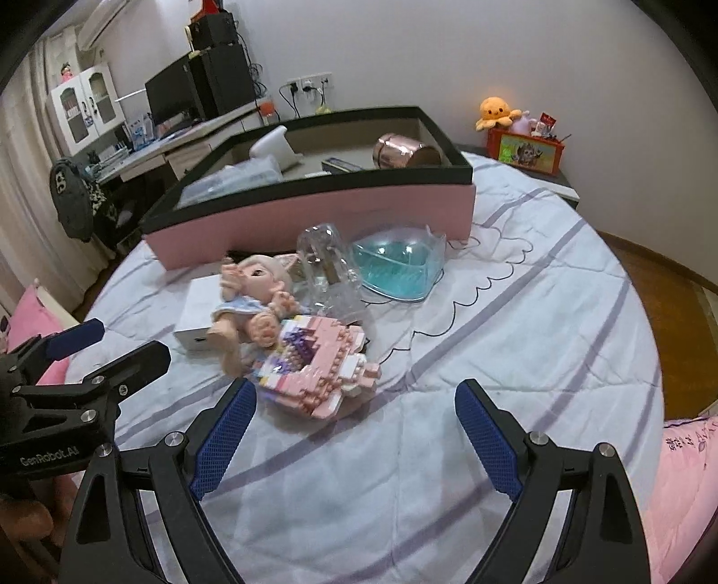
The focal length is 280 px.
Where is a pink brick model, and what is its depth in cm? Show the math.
Location: (315, 365)
Edge pixels: (290, 409), (348, 326)
Size in the image = √((348 - 290)² + (409 - 326)²) = 101 px
True size ≈ 4.8 cm
Depth = focal length · true size / size in the image = 280 · 4.8 / 101 = 13.3 cm
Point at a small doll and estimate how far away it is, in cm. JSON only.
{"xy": [255, 286], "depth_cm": 15.1}
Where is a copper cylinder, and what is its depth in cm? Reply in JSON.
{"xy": [395, 151], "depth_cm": 21.8}
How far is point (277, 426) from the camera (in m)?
0.13
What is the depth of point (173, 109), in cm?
106.4
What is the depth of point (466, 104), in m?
0.93
